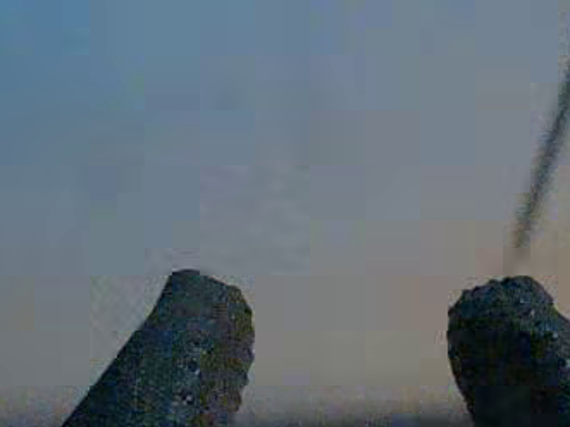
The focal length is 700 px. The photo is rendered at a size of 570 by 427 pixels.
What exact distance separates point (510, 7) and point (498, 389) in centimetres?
30.2

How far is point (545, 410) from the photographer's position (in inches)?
2.90

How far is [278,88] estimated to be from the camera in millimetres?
389

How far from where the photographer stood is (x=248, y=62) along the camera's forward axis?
1.232 ft

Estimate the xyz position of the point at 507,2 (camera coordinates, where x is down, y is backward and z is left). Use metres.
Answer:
(-0.105, -0.346, -0.111)

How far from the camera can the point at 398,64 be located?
375 millimetres

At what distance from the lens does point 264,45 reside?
0.367 m

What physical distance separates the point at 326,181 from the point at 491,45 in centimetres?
13.5

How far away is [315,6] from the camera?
13.69 inches

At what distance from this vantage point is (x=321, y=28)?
1.176ft

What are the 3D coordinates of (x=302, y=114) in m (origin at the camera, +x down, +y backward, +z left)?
(-0.057, -0.403, -0.010)

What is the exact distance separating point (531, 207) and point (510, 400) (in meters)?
0.405

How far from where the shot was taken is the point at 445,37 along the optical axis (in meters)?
0.362

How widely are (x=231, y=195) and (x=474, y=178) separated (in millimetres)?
158

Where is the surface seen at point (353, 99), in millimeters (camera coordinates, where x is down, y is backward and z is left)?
(-65, -394, -39)

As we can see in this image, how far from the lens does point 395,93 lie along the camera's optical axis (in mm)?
391

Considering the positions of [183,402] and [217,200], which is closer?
[183,402]

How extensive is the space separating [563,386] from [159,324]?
1.82 inches
